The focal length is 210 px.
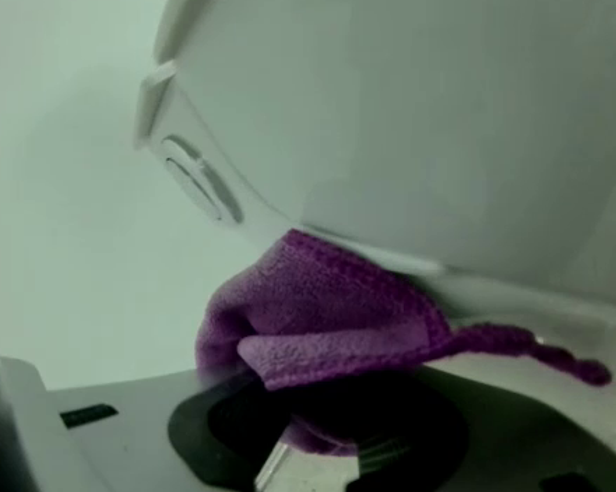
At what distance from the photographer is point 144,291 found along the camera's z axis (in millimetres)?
325

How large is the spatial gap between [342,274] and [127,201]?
0.393m

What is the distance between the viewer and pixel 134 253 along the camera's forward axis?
31.0 centimetres

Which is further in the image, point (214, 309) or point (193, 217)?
point (193, 217)

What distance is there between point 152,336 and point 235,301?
38.5cm

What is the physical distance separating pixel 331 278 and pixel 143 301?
40.2cm

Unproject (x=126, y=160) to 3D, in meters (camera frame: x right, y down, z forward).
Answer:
(-0.307, -0.145, 0.282)

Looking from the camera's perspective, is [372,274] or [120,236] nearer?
[372,274]

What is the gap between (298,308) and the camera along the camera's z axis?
3.51 inches

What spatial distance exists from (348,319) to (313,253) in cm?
3.1

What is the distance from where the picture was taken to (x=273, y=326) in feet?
0.308

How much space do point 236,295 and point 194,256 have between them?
1.129 ft

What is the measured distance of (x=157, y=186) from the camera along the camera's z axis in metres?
0.324

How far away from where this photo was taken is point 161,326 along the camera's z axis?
0.347 metres

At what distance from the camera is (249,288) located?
94 millimetres

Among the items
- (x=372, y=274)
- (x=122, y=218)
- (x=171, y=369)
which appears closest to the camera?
(x=372, y=274)

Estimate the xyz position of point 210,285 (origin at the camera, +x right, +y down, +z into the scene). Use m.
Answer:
(-0.201, 0.081, 0.410)

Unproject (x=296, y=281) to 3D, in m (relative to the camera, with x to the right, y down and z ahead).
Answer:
(-0.005, 0.015, 0.087)

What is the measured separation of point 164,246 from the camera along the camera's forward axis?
345 mm

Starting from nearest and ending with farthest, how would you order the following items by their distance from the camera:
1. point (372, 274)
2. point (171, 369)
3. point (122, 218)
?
point (372, 274) → point (122, 218) → point (171, 369)

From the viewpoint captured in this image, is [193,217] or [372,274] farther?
[193,217]

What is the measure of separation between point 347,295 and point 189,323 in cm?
42.0

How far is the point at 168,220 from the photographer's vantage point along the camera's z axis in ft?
1.129
